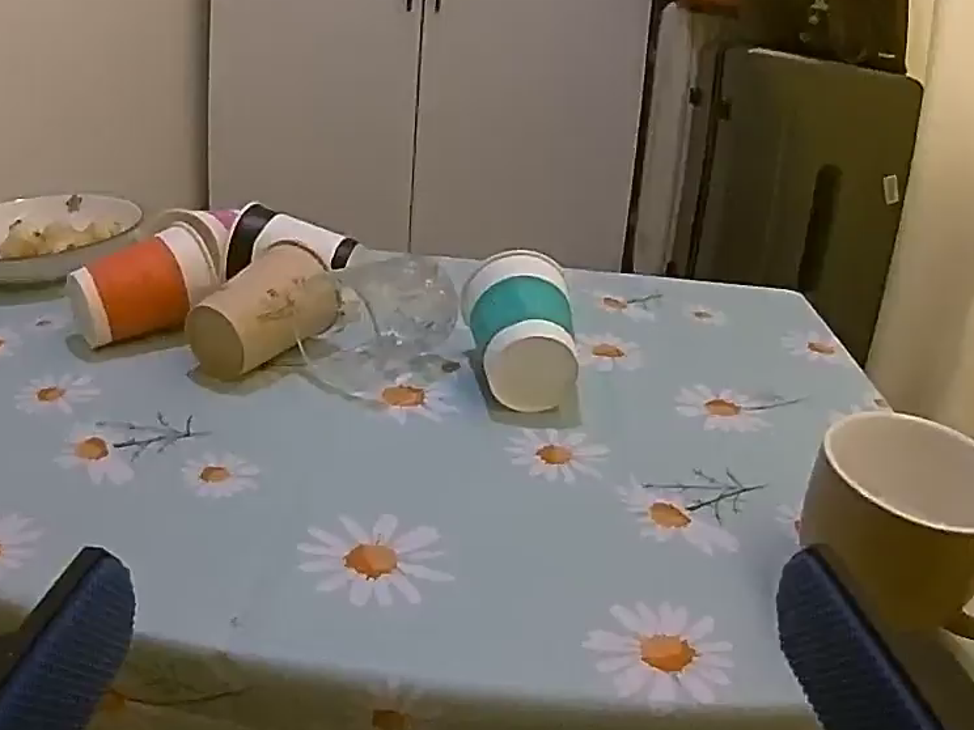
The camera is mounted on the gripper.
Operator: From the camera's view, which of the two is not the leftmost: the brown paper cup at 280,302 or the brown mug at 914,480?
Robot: The brown mug
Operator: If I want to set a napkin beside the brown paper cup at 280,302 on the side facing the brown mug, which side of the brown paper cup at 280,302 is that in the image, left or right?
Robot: Right
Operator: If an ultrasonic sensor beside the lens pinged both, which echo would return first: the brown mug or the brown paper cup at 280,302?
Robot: The brown mug
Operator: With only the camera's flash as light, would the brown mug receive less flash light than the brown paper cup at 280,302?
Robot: No
